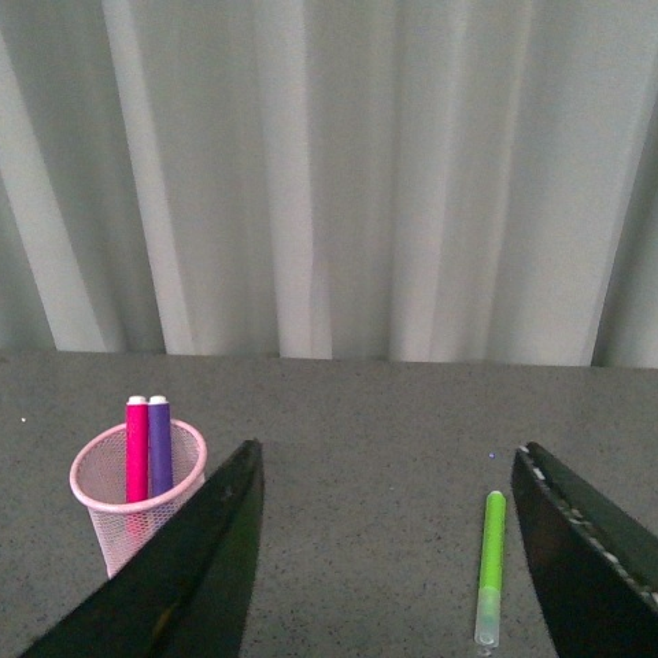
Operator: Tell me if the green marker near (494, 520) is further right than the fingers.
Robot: yes
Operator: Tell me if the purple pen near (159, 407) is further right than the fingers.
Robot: no
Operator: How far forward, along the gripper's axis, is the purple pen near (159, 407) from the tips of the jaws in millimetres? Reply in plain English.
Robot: The approach depth from the fingertips to the purple pen near (159, 407) is about 232 mm.
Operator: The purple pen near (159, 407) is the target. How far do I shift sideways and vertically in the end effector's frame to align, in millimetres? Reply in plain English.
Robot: The sideways and vertical offset from the gripper's axis to the purple pen near (159, 407) is 133 mm left and 168 mm down.
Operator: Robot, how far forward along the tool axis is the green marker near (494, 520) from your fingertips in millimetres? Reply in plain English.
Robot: Moving straight along its axis, the tool tip reaches the level of the green marker near (494, 520) after 222 mm.
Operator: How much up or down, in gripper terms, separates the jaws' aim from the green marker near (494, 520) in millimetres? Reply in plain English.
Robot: In the gripper frame, the vertical correction needed to align with the green marker near (494, 520) is 270 mm down.
